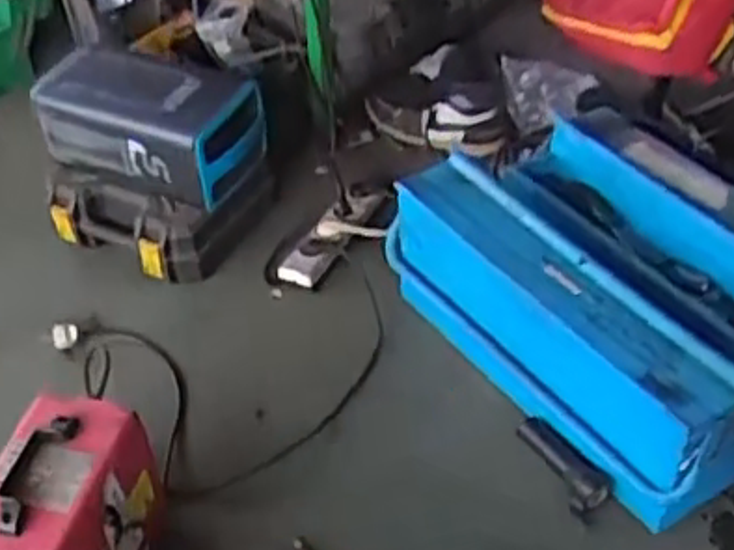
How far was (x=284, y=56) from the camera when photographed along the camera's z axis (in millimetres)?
1644

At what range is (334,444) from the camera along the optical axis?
136.6 cm

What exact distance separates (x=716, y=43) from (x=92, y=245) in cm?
103.4

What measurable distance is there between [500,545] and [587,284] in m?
0.343

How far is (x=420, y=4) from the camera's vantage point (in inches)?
65.55

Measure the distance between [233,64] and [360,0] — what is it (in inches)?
8.81

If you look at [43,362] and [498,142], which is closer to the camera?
[43,362]

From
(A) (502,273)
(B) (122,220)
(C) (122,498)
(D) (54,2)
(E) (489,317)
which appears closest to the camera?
(C) (122,498)

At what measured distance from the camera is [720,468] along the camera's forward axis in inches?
48.67

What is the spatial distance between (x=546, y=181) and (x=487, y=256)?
8.64 inches

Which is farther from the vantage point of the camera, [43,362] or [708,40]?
[708,40]

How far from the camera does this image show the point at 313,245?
5.139 feet

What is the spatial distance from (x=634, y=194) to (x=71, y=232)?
849mm

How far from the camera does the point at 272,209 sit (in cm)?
163.4

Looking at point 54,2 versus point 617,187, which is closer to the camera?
point 617,187

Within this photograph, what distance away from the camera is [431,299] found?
1474 millimetres

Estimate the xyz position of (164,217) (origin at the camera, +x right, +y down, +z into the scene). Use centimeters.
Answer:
(-30.8, -8.7, 157.5)

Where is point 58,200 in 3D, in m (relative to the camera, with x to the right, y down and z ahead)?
(-0.487, -0.117, 1.626)

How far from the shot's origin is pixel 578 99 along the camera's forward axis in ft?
5.422

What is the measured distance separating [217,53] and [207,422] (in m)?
0.630

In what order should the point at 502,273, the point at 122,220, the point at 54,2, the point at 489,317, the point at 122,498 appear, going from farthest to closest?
the point at 54,2
the point at 122,220
the point at 489,317
the point at 502,273
the point at 122,498

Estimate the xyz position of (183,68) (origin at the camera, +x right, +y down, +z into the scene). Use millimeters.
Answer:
(-280, -312, 1592)

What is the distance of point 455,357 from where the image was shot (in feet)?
4.801
